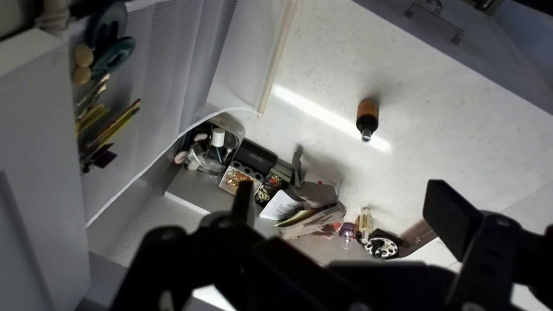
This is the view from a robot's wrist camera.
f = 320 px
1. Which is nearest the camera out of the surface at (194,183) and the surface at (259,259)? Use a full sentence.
Between the surface at (194,183) and the surface at (259,259), the one closer to the camera is the surface at (259,259).
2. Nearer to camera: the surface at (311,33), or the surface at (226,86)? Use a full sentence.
The surface at (311,33) and the surface at (226,86) differ in depth, and the closer of them is the surface at (311,33).
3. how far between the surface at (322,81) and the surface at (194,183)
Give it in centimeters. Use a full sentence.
The actual distance between the surface at (322,81) and the surface at (194,183) is close to 49.6 centimetres.
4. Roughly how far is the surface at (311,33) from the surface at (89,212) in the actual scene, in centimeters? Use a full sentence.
The estimated distance from the surface at (89,212) to the surface at (311,33) is 52.7 centimetres.
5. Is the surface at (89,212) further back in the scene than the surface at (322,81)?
No
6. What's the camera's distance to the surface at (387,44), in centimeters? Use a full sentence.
The depth at the surface at (387,44) is 64.5 centimetres.
